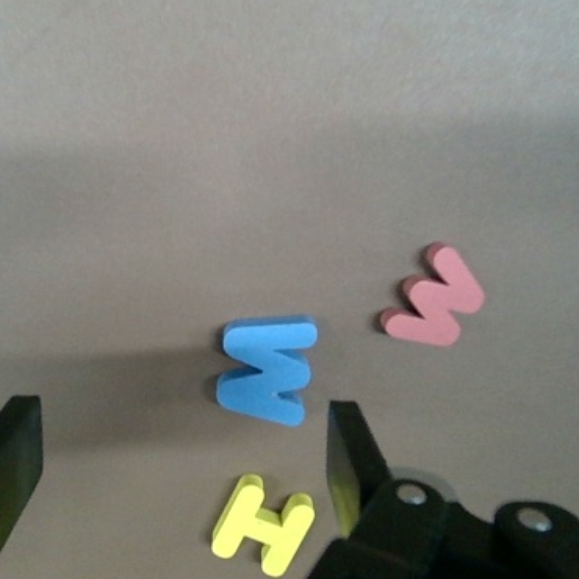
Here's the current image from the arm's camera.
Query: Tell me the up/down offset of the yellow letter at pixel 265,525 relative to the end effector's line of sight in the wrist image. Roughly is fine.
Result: Down: 2 inches
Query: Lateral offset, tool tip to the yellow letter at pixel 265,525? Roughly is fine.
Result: Right: 1 inch
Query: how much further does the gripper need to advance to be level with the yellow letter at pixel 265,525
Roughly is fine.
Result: Approximately 2 inches
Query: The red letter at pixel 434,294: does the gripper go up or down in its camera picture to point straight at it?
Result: Up
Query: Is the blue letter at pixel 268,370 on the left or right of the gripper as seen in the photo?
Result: Right
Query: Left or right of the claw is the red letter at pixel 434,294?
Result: Right
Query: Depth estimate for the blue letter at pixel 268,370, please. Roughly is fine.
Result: Approximately 8 inches
